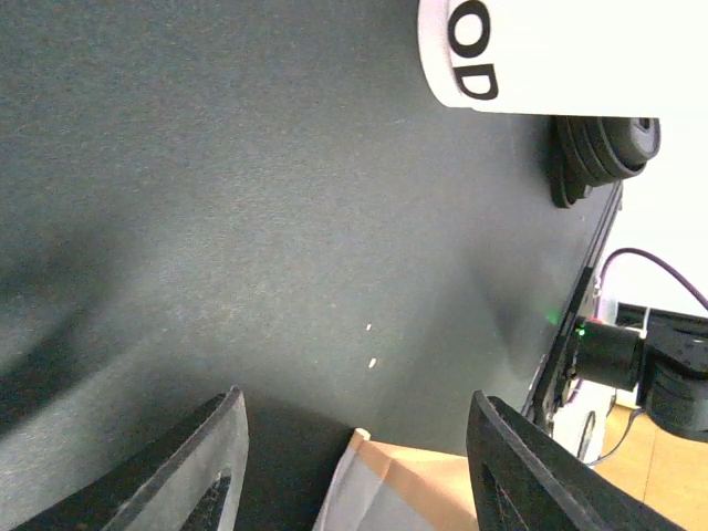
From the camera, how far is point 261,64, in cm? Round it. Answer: About 12 centimetres.
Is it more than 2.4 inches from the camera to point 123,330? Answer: yes
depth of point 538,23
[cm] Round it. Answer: About 15 centimetres from the camera.
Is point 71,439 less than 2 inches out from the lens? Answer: no
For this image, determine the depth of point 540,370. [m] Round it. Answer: The depth is 0.42 metres.
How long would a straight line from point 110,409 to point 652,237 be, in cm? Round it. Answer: Around 79 centimetres, point to point.
